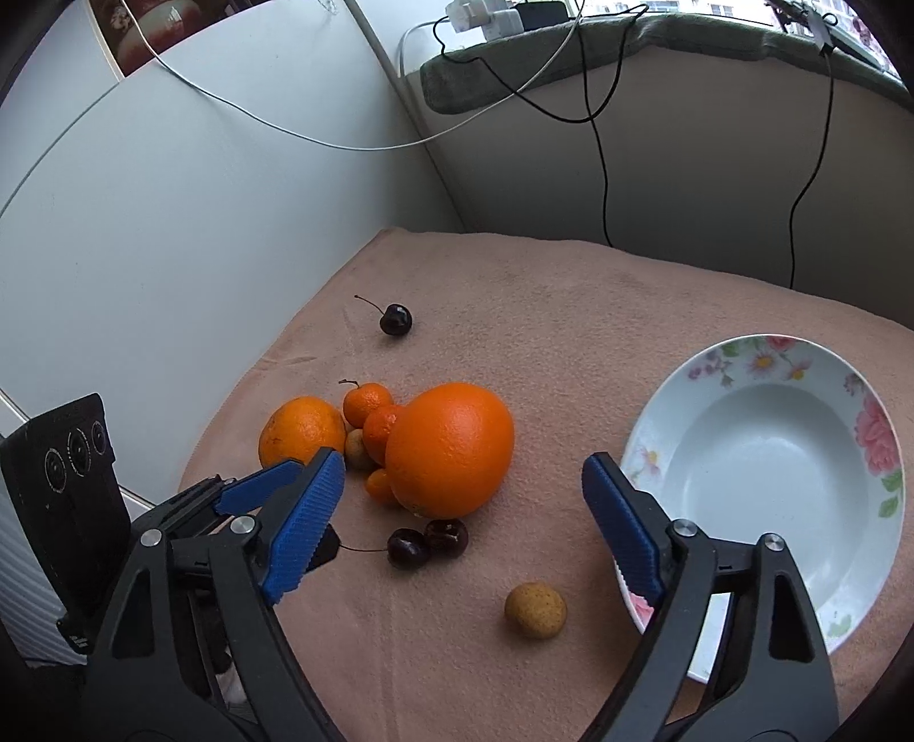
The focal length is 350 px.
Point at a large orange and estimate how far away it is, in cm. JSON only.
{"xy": [452, 439], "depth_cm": 15.8}
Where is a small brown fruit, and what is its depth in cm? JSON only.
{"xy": [534, 609], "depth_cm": 12.1}
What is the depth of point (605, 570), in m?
0.139
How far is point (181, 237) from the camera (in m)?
0.257
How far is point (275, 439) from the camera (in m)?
0.207
